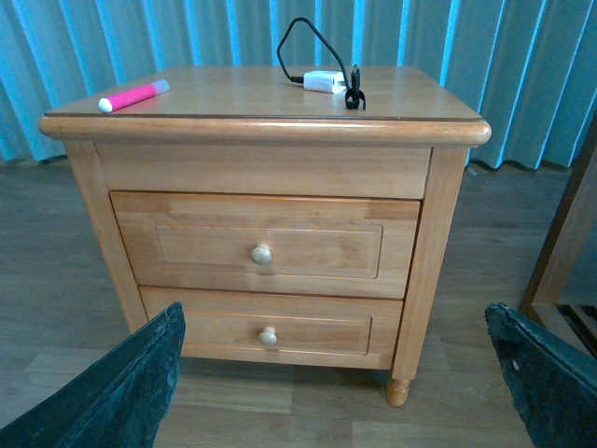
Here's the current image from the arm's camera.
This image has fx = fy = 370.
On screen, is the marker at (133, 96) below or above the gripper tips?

The marker at (133, 96) appears above the gripper tips in the photo.

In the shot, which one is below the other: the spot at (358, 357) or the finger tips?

The spot at (358, 357) appears below the finger tips in the shot.

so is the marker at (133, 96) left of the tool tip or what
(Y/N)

Y.

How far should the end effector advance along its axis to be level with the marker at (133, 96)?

15.3 inches in the pointing direction.

